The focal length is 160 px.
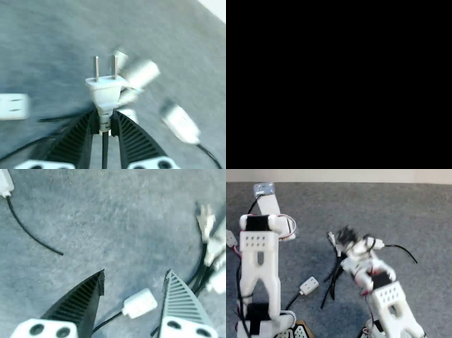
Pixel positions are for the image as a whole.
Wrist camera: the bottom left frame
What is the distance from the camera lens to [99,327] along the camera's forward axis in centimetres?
27.9

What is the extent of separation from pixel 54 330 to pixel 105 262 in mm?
204

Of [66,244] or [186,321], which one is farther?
[66,244]

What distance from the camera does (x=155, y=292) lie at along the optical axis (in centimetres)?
26.2

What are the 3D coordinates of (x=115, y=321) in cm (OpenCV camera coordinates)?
(0.4, 11.6, 27.7)

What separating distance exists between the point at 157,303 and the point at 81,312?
0.652ft

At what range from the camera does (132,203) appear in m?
0.259

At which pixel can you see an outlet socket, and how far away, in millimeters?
(139, 303), 250 millimeters

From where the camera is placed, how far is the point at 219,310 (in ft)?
0.806

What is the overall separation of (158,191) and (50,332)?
0.245m

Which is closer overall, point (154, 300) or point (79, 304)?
point (79, 304)

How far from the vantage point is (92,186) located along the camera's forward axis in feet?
0.888

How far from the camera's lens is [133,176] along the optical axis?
25.6cm

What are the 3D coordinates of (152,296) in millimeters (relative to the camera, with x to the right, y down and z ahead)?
(61, 65, 245)

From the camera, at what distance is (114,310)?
27.6 centimetres

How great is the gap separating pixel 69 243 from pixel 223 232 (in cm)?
24.4

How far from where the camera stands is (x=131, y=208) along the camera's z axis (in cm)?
26.0

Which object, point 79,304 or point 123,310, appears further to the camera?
point 123,310
